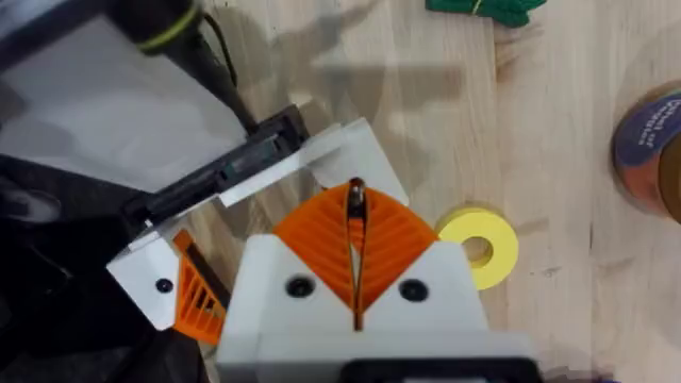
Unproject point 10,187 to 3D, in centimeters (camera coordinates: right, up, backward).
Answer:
(-106.9, -0.7, -124.0)

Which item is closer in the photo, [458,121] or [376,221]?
[376,221]

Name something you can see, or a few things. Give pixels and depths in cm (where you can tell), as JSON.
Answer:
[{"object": "screw", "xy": [356, 194], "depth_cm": 16.3}, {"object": "vegetable", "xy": [480, 9]}]

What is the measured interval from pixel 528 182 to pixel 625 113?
0.112 meters

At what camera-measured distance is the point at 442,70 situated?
0.371m

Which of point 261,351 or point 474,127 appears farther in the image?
point 474,127

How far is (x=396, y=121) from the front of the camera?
383 millimetres

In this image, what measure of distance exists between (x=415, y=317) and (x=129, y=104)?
11.7 centimetres

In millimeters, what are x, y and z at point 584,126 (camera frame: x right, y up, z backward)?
(237, 59, -385)

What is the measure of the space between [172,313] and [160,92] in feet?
0.513

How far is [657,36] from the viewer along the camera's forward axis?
1.193ft

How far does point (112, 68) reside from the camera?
0.384 ft

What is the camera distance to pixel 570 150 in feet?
1.285

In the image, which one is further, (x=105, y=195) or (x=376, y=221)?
(x=105, y=195)

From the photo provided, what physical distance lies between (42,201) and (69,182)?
0.326 ft

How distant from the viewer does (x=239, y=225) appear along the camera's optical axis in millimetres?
412

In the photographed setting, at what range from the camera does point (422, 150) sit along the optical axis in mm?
391

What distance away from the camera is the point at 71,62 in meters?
0.107
